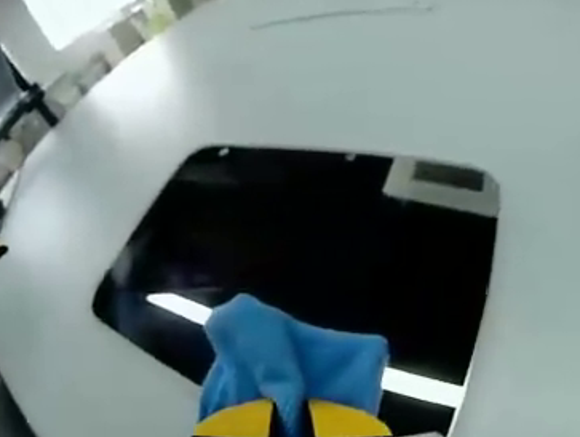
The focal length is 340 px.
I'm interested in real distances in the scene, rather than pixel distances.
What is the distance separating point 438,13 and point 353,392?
44.0cm

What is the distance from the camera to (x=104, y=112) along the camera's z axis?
482 millimetres

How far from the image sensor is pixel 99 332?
0.613 ft

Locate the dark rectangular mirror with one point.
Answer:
(305, 244)

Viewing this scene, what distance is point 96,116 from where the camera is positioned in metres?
0.490

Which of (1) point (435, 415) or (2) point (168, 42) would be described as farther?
(2) point (168, 42)

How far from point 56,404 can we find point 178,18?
3.980m

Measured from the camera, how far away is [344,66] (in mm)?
300

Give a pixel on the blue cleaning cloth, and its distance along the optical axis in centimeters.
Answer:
(282, 357), 11.2 centimeters

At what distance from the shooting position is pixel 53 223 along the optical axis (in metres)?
0.306

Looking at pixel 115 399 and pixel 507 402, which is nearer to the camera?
pixel 507 402

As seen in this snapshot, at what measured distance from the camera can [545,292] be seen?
0.120m

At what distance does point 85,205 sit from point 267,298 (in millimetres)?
246

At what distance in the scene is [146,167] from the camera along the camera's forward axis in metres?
0.295

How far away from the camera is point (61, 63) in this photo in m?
3.460

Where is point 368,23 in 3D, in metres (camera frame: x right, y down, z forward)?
(0.100, -0.249, 0.369)

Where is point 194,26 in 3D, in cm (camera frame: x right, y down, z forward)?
(-21.8, -46.0, 68.4)

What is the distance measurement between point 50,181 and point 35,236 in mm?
122

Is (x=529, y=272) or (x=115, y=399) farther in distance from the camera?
(x=115, y=399)
